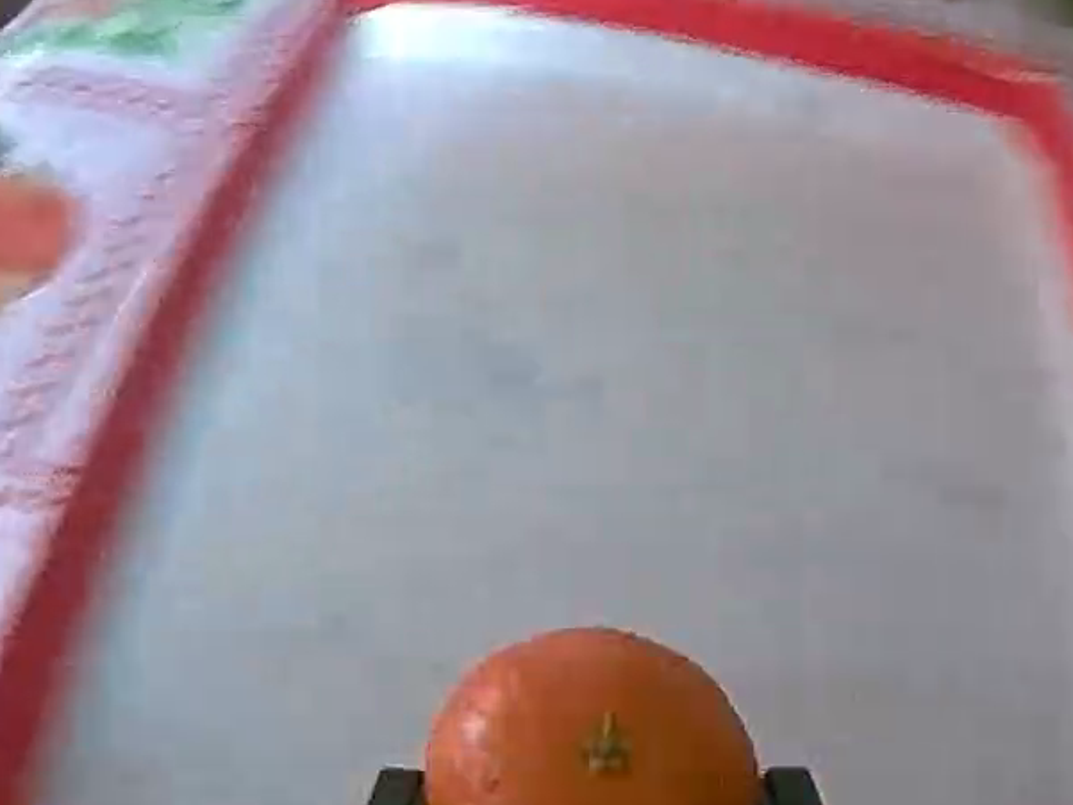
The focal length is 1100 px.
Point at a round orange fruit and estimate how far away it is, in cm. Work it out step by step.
Pixel: (588, 764)
Edges: (427, 797), (757, 797)
Size in pixels = 757 - 427 = 330 px
Actual size ≈ 3.4 cm
Depth = focal length * actual size / size in pixels = 1100 * 3.4 / 330 = 11.3 cm
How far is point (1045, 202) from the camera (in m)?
0.271
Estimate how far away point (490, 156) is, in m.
0.269
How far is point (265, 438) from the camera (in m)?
0.214
